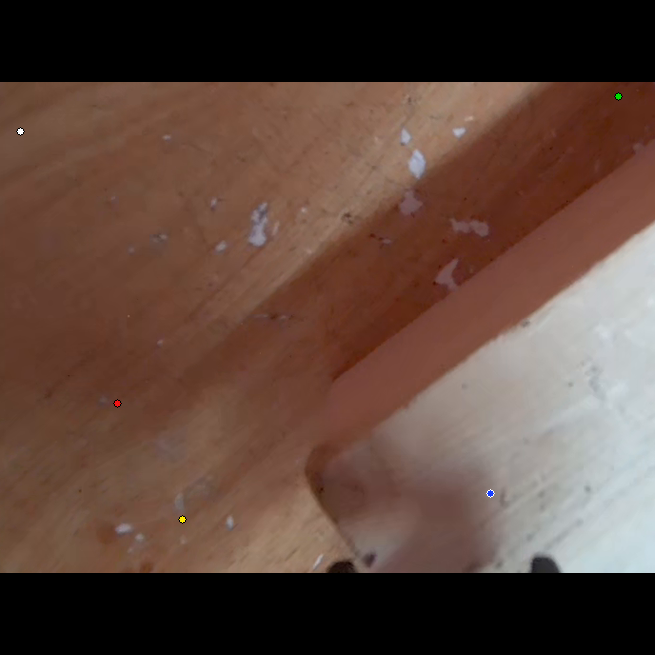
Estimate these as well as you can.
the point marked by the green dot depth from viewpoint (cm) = 12
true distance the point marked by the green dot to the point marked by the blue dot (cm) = 8
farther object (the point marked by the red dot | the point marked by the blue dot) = point marked by the red dot
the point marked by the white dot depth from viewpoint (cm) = 14
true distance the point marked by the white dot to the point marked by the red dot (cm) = 6
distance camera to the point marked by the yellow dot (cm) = 16
